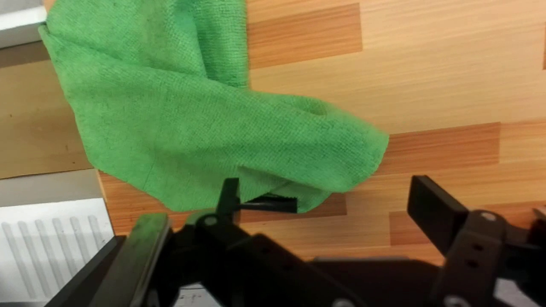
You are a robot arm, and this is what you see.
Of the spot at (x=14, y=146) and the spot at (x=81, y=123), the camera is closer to the spot at (x=81, y=123).
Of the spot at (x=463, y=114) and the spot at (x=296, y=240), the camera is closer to the spot at (x=463, y=114).
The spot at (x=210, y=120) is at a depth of 22 centimeters.
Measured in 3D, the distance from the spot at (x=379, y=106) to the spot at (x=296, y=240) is 13 centimeters.
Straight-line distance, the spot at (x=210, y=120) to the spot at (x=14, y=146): 33 centimeters.
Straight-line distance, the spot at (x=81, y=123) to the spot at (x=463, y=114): 30 centimeters.
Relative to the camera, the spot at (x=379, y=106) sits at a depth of 23 centimeters.
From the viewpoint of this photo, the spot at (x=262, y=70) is 24 centimeters away.
